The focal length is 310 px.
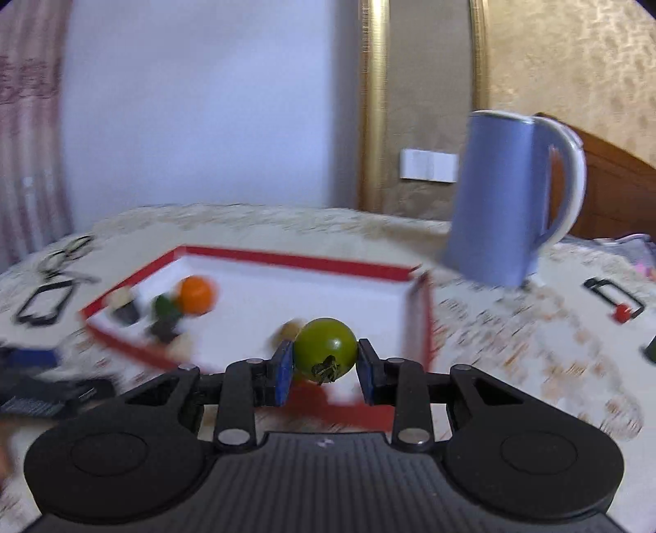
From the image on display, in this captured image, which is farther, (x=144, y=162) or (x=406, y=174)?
(x=144, y=162)

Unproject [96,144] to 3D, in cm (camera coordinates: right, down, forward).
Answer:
(-88.5, -50.0, 86.6)

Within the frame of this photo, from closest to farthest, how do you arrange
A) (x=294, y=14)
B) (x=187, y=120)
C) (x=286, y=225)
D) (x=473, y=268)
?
1. (x=473, y=268)
2. (x=286, y=225)
3. (x=294, y=14)
4. (x=187, y=120)

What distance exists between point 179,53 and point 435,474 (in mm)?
1179

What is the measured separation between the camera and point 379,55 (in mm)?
689

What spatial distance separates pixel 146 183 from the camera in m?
0.941

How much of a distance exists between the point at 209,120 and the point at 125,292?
812 mm

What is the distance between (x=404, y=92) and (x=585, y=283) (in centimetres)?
68.6

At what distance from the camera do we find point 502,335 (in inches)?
10.58

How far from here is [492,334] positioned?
0.270 m

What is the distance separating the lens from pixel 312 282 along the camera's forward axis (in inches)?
13.67

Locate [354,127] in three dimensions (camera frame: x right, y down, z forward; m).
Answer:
(0.089, -0.453, 0.872)

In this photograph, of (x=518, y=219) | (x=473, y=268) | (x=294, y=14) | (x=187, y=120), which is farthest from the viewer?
(x=187, y=120)

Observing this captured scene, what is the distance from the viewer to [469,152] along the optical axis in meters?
0.358

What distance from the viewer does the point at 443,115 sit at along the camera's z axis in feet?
2.525

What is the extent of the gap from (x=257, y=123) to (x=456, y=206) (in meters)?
0.726

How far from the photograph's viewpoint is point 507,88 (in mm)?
749

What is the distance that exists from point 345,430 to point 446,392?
0.393 feet

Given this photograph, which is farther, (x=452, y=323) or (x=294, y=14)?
(x=294, y=14)

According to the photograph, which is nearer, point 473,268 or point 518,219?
point 518,219

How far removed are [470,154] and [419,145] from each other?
0.509 metres

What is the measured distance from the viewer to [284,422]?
7.38 inches

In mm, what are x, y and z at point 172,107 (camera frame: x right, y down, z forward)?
(-519, -564, 836)
